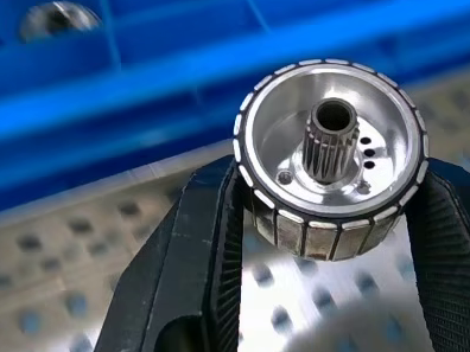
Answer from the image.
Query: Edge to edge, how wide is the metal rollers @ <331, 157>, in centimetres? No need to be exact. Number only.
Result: 3
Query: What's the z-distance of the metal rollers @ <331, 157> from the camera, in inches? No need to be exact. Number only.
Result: 3
